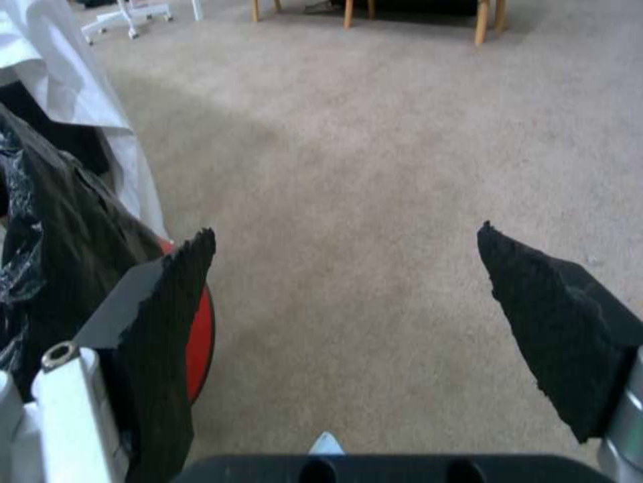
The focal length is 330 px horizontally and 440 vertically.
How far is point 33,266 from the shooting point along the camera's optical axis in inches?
6.96

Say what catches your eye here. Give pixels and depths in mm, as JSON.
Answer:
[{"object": "bin", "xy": [53, 234], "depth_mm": 187}]

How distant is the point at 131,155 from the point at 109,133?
0.135ft

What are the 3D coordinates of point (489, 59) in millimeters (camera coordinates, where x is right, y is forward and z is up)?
(619, 1190, 504)

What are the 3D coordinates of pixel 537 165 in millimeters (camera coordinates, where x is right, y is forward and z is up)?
(500, 748, 133)

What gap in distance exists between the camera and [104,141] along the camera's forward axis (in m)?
0.57

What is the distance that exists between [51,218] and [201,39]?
7.025 feet

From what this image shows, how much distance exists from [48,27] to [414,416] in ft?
2.22

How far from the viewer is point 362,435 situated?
438 mm

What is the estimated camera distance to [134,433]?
72 millimetres

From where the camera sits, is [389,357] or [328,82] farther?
[328,82]

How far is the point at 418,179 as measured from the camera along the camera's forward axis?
778 mm

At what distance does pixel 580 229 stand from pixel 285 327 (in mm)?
566

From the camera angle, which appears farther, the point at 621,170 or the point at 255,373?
the point at 621,170

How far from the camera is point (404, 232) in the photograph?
2.202ft

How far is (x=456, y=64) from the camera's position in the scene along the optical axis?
47.18 inches

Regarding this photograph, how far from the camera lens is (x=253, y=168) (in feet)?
3.04

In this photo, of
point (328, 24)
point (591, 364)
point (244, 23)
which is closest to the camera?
point (591, 364)
